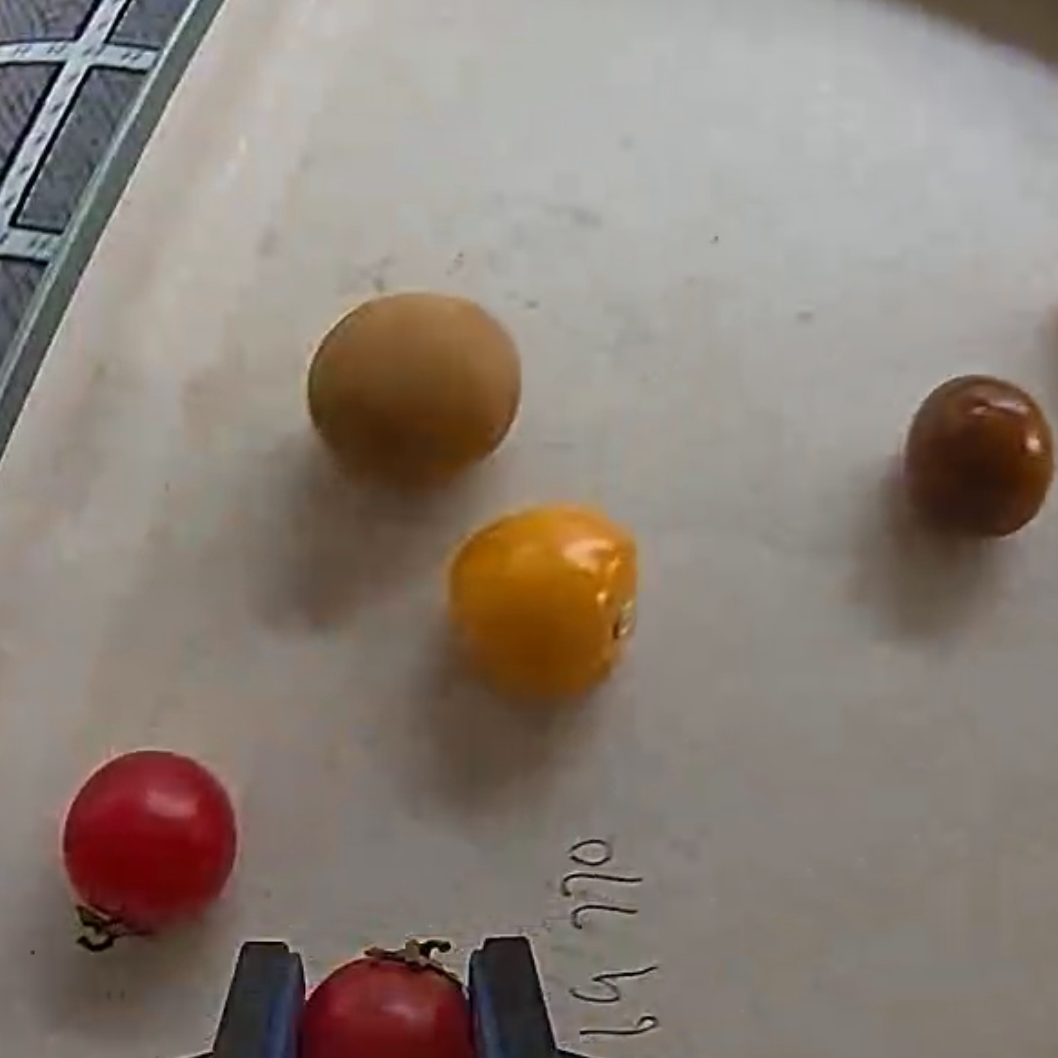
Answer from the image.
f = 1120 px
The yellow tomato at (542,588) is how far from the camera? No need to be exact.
Roughly 13 cm.

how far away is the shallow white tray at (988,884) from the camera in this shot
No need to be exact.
Around 14 cm.

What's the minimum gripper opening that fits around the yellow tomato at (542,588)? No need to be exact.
Just about 2 cm.

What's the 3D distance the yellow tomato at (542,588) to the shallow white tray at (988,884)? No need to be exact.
8 cm or so.

